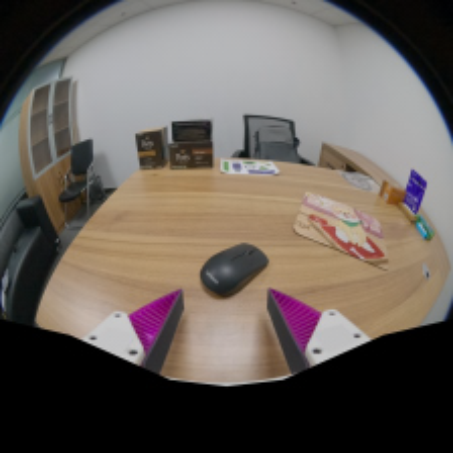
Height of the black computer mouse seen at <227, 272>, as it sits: 1.2 inches
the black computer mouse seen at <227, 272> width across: 2.3 inches
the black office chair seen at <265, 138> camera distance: 44.6 inches
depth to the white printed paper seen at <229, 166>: 23.2 inches
